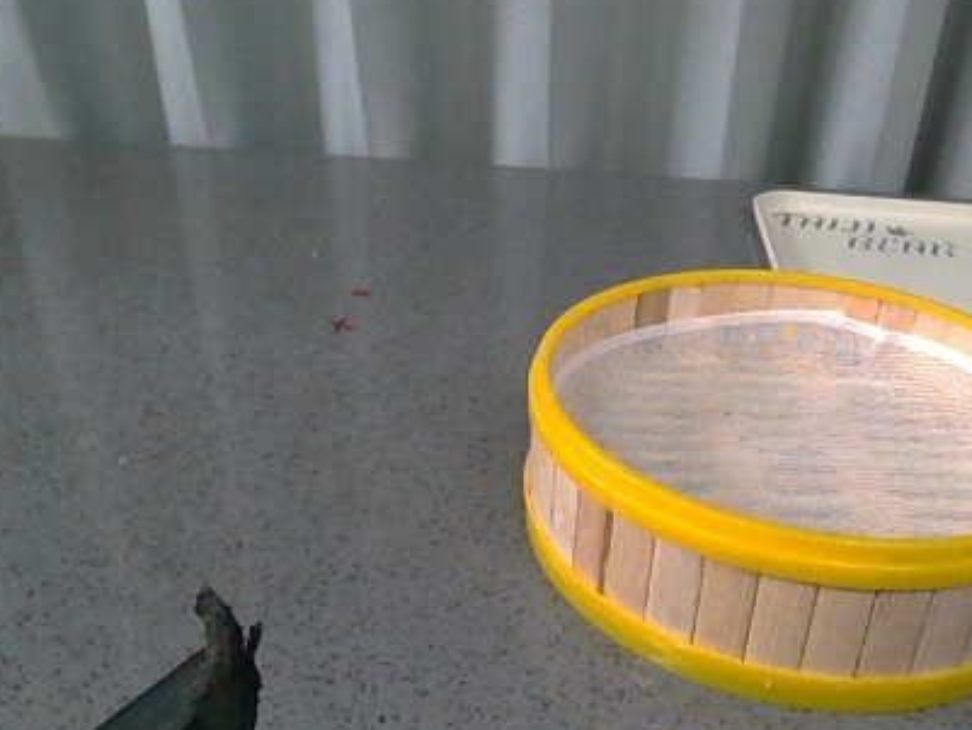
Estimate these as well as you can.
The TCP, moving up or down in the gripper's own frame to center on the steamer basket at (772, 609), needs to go 12 cm down.
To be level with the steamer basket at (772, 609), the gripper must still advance 16 cm.
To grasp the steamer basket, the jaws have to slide right.
